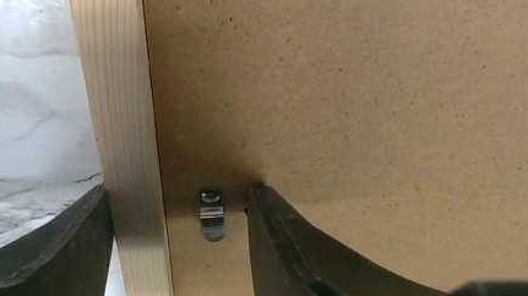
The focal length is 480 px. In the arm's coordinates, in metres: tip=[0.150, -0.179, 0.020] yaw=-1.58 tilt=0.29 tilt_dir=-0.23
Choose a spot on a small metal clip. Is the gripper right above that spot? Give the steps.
Small metal clip: at (210, 198)
Going straight down, the gripper lands at: (185, 185)
Gap right in the image ≈ 0.008 m
Gap up in the image ≈ -0.005 m
Image right, in the arm's axes = (cos(yaw), sin(yaw)) = (cos(-1.58), sin(-1.58)) = (-0.009, -1.000)
Image up, in the arm's axes = (-sin(yaw), cos(yaw)) = (1.000, -0.009)
Move = gap right × image right + gap up × image up = 0.008 × (-0.009, -1.000) + (-0.005) × (1.000, -0.009) = (-0.005, -0.008) m
Target = tip + move = (0.150, -0.179) + (-0.005, -0.008) = (0.145, -0.187) m
Length of the move = √((-0.005)² + (-0.008)²) = 0.009 m
Lined up (within 0.02 m)? 0.009 < 0.02, so yes
